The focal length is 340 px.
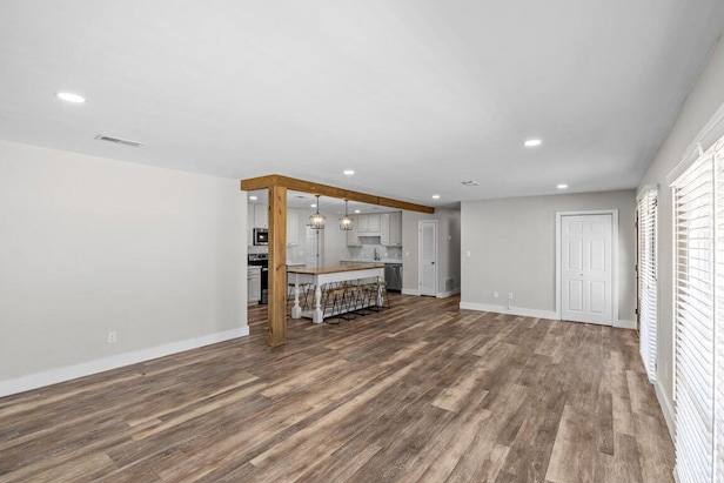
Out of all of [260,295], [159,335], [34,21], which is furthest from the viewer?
[260,295]

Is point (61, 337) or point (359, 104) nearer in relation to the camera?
point (359, 104)

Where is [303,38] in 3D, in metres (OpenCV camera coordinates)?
(-0.27, -0.95, 1.57)

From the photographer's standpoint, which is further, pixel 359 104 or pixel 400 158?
pixel 400 158

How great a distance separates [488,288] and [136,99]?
265 inches

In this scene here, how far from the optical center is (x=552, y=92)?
82.4 inches

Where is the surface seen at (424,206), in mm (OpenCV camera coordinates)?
(1604, -900, 8528)

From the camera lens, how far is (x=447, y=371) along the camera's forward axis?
378cm

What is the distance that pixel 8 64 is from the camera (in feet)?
6.04

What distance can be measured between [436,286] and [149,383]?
6711 mm

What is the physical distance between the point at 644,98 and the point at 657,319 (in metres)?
2.17

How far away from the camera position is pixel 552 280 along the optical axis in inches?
252

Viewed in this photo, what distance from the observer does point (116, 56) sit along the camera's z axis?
5.78ft

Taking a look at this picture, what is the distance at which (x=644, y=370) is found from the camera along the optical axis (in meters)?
3.83

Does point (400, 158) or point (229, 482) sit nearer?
point (229, 482)

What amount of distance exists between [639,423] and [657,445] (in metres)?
0.32

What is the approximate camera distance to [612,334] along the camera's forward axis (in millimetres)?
5337

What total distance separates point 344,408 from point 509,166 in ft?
10.8

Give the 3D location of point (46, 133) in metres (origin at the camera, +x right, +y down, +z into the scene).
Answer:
(-2.79, -0.96, 3.02)

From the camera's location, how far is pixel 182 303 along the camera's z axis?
15.0 ft

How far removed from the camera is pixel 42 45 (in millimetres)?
1664

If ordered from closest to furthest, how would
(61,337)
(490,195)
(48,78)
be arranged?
(48,78) → (61,337) → (490,195)

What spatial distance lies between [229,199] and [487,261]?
17.1ft
